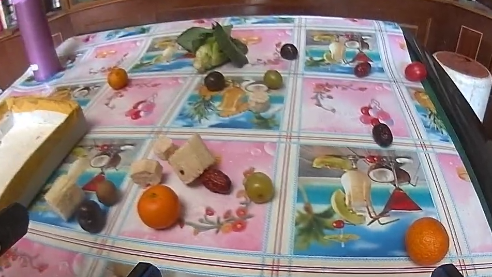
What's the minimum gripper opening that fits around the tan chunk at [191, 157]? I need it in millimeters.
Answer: 34 millimeters
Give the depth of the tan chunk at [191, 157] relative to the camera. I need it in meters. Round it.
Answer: 0.26 meters
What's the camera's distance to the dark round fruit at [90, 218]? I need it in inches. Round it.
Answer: 9 inches
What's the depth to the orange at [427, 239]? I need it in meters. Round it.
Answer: 0.20 meters
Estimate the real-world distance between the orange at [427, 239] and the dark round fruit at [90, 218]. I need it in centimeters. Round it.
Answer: 26 centimeters
